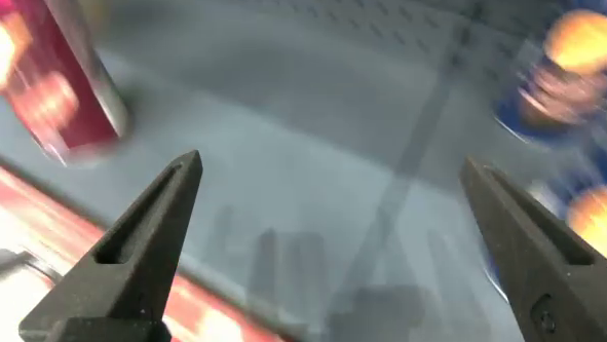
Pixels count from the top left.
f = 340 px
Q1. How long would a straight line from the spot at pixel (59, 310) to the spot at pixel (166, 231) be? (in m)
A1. About 0.030 m.

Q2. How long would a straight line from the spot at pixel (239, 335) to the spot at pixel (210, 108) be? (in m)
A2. About 0.183 m.

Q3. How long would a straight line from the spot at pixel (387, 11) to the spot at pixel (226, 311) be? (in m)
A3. About 0.306 m.

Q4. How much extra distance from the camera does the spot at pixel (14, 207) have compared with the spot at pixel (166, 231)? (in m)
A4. About 0.131 m.

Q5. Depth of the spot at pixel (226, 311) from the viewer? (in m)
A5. About 0.188 m.

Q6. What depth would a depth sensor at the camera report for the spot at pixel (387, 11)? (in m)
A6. About 0.331 m.

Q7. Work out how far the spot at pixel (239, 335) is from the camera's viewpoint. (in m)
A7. About 0.183 m.

